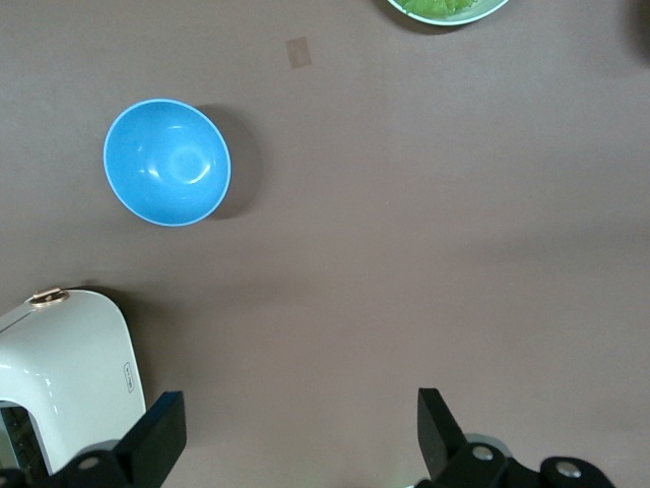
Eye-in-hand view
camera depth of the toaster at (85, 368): 42.7cm
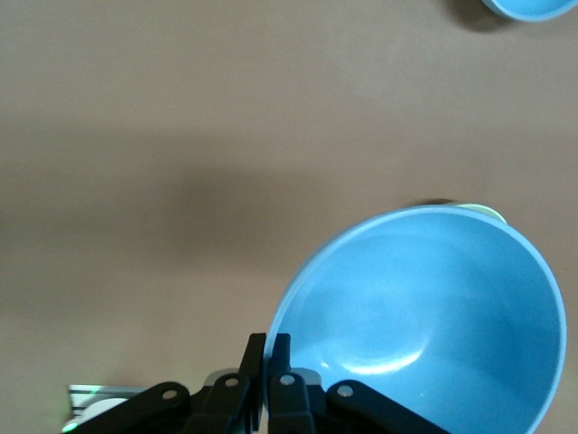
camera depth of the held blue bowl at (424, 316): 17.6cm
